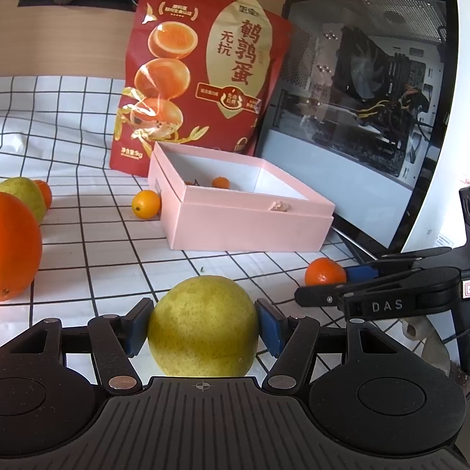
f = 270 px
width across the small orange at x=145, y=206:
33 millimeters.
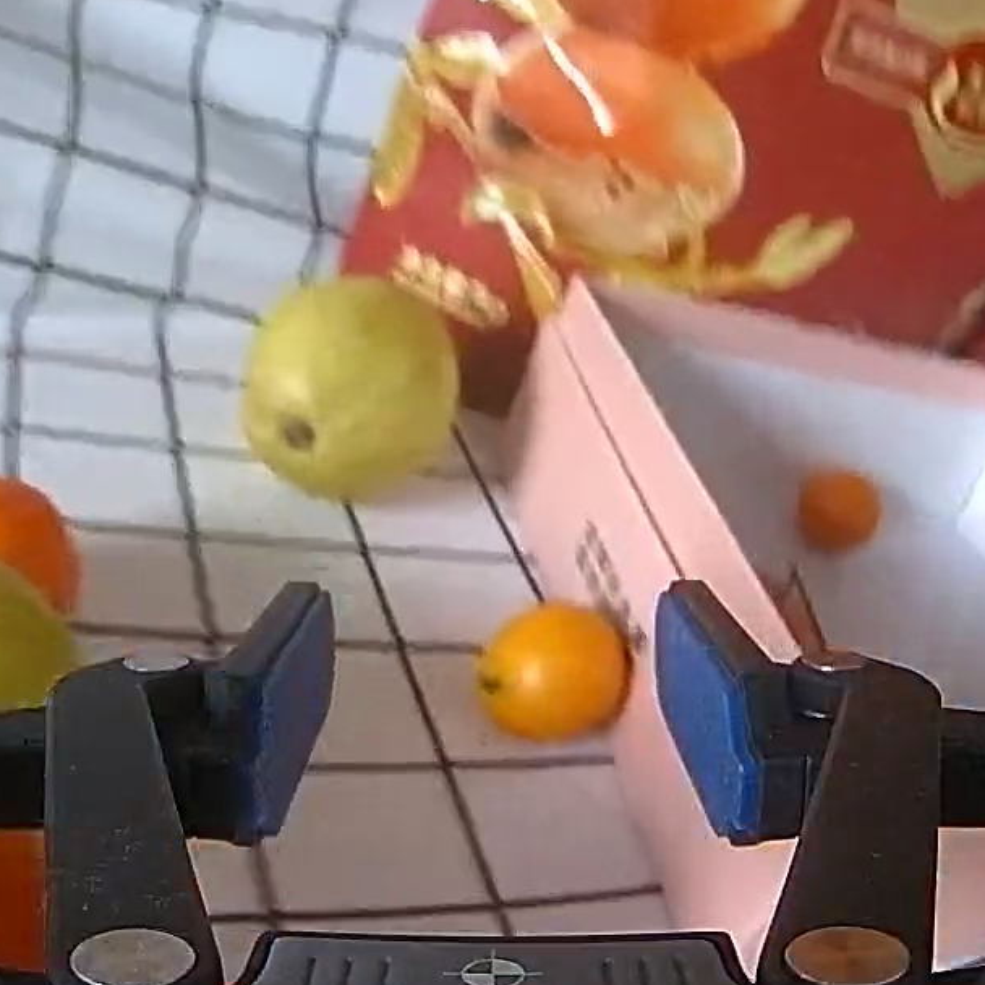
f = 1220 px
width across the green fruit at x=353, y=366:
57 millimeters.
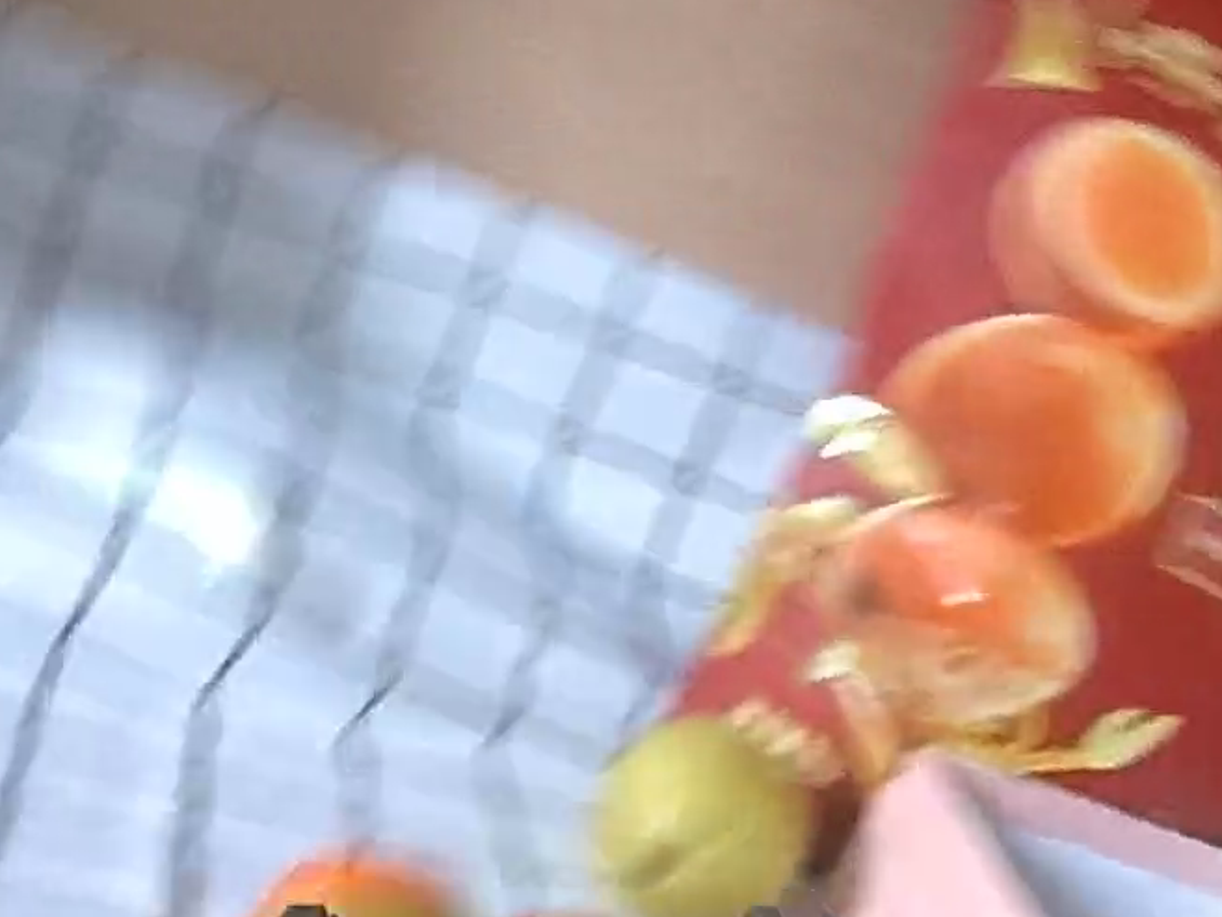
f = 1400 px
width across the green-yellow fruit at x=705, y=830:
58 millimeters.
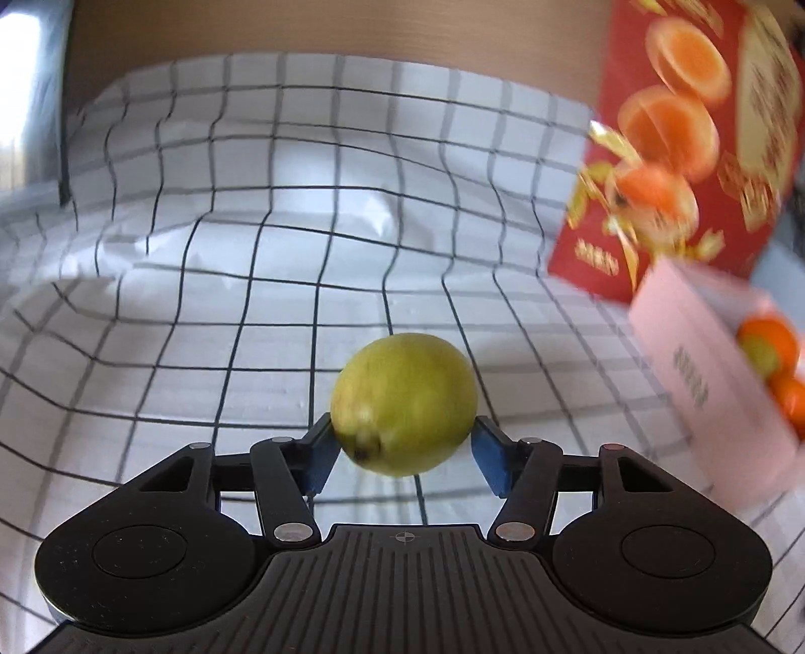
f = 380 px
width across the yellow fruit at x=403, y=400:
53 millimeters.
